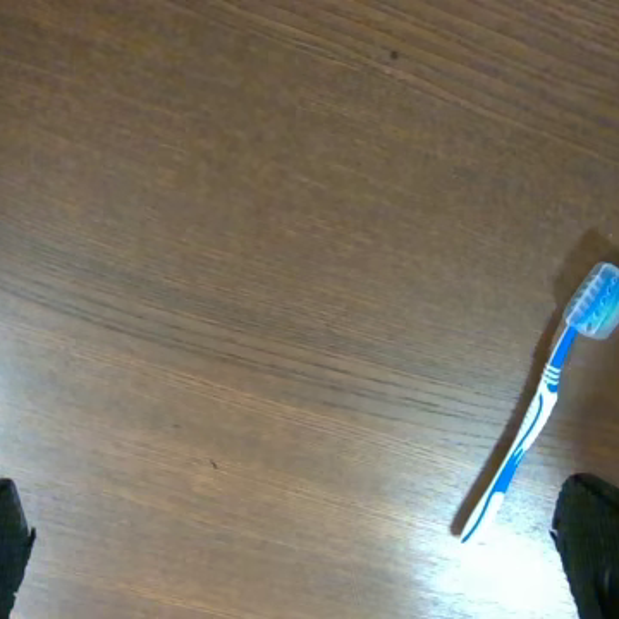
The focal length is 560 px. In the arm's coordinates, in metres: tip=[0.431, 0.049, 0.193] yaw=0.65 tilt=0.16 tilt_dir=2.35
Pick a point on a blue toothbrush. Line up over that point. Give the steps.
Blue toothbrush: at (607, 291)
Spot straight below the gripper: (305, 259)
Offset right in the image ≈ 0.151 m
Offset up in the image ≈ -0.012 m
Image right, in the arm's axes = (cos(yaw), sin(yaw)) = (cos(0.65), sin(0.65)) = (0.796, 0.605)
Image up, in the arm's axes = (-sin(yaw), cos(yaw)) = (-0.605, 0.796)
Move = offset right × image right + offset up × image up = 0.151 × (0.796, 0.605) + (-0.012) × (-0.605, 0.796) = (0.127, 0.082) m
Goal = tip + move = (0.431, 0.049) + (0.127, 0.082) = (0.558, 0.131) m
Length of the move = √(0.127² + 0.082²) = 0.151 m
Lined up already (within 0.02 m)? 0.151 ≥ 0.02, so no
